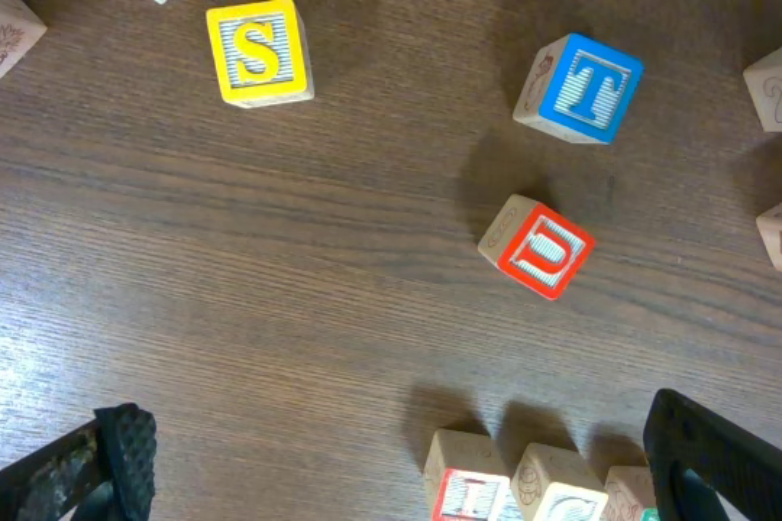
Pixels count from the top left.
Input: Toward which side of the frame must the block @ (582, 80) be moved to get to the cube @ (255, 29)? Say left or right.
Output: Left
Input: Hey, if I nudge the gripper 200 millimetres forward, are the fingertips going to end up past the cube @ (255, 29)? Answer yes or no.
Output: Yes
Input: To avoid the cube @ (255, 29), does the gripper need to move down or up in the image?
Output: Down
